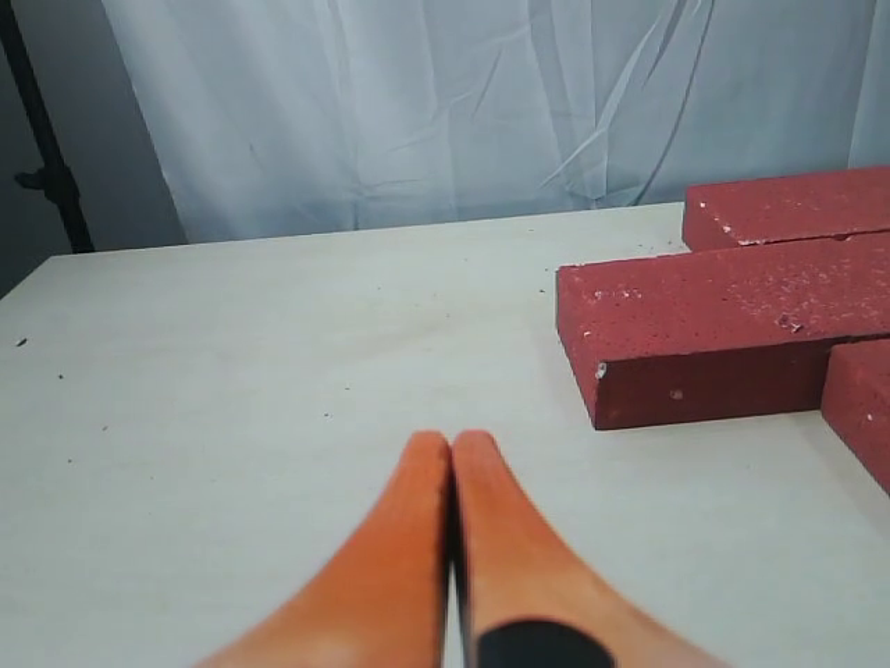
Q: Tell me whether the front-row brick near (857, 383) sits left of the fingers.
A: No
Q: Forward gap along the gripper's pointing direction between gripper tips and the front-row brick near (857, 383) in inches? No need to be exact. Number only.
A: 9
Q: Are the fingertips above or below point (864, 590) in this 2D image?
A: Above
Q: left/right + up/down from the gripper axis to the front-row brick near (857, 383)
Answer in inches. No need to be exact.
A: right 8, down 4
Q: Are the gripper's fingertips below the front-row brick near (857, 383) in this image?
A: Yes
